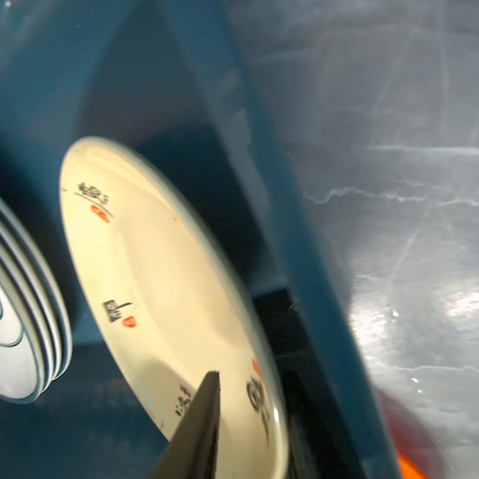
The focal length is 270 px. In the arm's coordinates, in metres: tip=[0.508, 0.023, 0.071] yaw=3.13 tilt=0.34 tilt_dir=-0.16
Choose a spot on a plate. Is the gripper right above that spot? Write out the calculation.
Plate: pixel (175, 315)
Spot straight below the gripper: (280, 294)
Offset right in the image ≈ -0.052 m
Offset up in the image ≈ -0.012 m
Image right, in the arm's axes = (cos(yaw), sin(yaw)) = (cos(3.13), sin(3.13)) = (-1.000, 0.012)
Image up, in the arm's axes = (-sin(yaw), cos(yaw)) = (-0.012, -1.000)
Move = offset right × image right + offset up × image up = -0.052 × (-1.000, 0.012) + (-0.012) × (-0.012, -1.000) = (0.052, 0.011) m
Goal = tip + move = (0.508, 0.023) + (0.052, 0.011) = (0.560, 0.034) m
Distance to move = √(0.052² + 0.011²) = 0.053 m
Lined up (within 0.02 m)? 0.053 ≥ 0.02, so no
